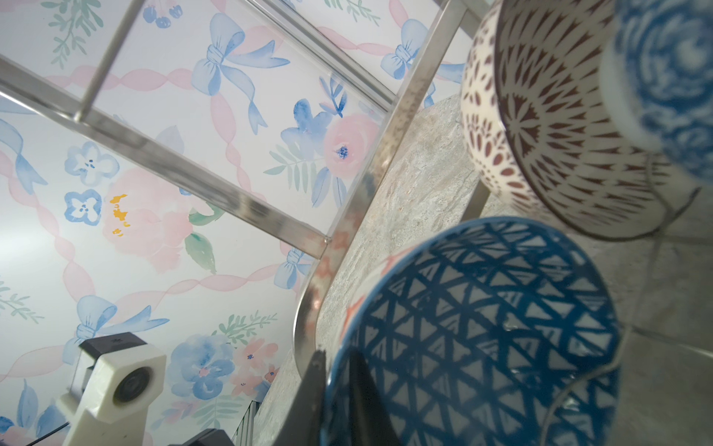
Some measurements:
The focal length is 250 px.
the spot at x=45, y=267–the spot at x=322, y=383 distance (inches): 24.8
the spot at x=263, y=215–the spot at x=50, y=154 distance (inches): 21.6
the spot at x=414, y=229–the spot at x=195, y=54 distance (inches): 19.5
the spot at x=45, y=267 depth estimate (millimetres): 439
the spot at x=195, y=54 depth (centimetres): 46.6
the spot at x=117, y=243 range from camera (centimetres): 46.6
